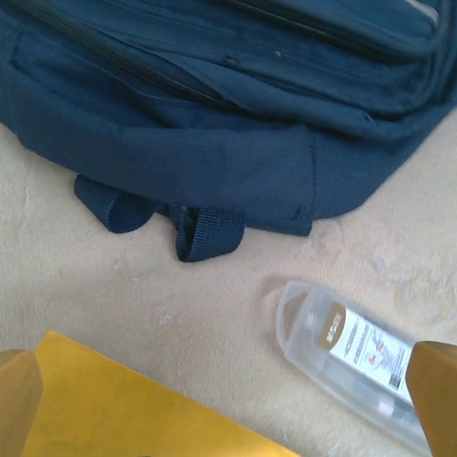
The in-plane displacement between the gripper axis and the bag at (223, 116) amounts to 2 millimeters right and 42 millimeters up.
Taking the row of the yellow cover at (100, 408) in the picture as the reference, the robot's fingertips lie above it.
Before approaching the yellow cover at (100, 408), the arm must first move 44 millimeters left and 49 millimeters down.
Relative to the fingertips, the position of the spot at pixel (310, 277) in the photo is higher.
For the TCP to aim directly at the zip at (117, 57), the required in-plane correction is 44 millimeters left and 67 millimeters up.
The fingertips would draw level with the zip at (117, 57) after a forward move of 103 millimeters.
